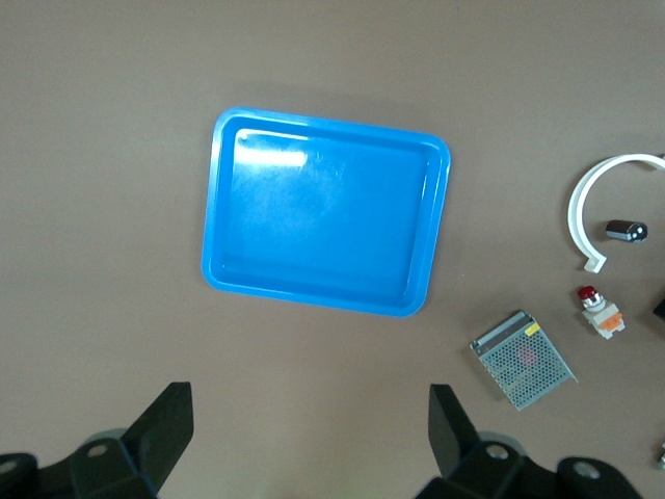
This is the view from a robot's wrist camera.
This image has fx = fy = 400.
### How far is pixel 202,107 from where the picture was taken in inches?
22.9

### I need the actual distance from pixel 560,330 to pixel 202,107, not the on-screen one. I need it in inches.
25.3

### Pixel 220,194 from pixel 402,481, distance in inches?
21.9

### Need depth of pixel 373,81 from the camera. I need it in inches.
22.5

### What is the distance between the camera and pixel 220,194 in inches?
23.1

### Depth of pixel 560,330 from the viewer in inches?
24.8

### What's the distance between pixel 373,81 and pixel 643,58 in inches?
14.9

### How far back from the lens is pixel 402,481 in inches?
26.7

